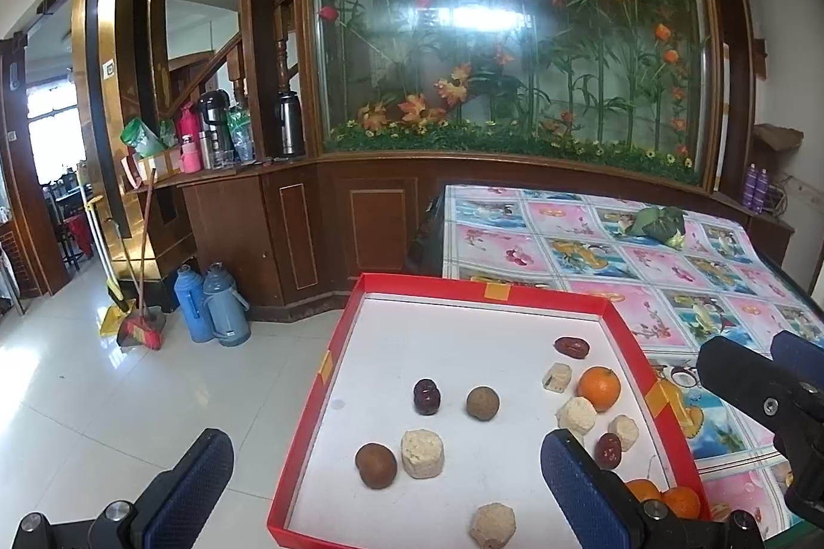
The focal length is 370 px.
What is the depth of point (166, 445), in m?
1.122
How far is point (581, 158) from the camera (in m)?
1.250
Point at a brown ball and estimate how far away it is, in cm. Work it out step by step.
Position in the image: (377, 462)
Edges: (359, 472), (395, 457)
Span in the image = sqrt((395 - 359)^2 + (472 - 457)^2) = 39 px
Real span ≈ 2.2 cm
Distance from the camera = focal length * real span / span in the image = 370 * 2.2 / 39 = 20.9 cm
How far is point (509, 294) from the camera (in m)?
0.348
